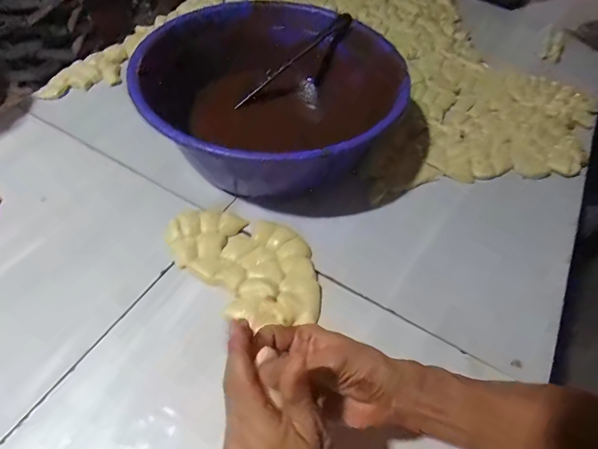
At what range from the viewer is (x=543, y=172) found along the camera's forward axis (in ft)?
2.31

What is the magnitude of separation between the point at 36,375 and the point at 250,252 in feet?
1.47

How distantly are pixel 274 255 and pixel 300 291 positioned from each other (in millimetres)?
69

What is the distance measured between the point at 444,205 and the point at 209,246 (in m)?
0.39

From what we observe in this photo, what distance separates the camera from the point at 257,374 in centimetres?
27.1

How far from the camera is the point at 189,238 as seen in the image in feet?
1.80

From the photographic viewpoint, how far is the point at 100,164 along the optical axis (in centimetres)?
68.6

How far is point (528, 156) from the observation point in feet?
2.30

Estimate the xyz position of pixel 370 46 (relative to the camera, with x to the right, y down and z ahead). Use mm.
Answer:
(123, -304, 642)

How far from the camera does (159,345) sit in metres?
0.54

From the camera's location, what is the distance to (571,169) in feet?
2.30

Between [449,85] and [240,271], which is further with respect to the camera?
[449,85]

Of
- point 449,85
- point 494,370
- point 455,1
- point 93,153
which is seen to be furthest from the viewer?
point 455,1

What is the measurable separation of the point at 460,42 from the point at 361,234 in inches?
26.08

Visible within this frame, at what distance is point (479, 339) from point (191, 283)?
0.47 metres

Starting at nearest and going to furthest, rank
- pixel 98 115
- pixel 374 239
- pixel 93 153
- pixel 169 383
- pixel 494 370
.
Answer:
pixel 494 370 → pixel 169 383 → pixel 374 239 → pixel 93 153 → pixel 98 115

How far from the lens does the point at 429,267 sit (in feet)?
1.94

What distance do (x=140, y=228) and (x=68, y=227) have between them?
12.6 centimetres

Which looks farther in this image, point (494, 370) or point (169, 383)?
point (169, 383)

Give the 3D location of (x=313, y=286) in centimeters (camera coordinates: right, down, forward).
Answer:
(1.9, 8.5, 51.1)

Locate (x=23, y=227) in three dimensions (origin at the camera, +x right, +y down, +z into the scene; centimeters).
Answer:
(-49.0, 0.6, 66.8)

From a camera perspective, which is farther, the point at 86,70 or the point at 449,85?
the point at 449,85

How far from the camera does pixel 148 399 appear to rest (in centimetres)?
50.6
